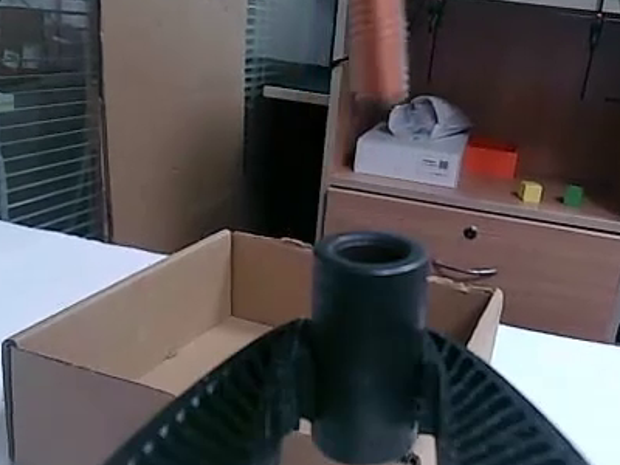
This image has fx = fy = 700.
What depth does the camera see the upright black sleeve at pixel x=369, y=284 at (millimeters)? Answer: 123
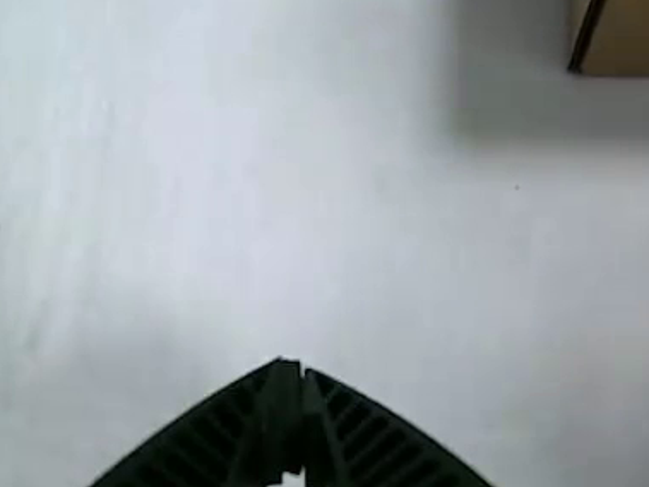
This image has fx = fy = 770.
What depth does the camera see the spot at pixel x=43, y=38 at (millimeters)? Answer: 220
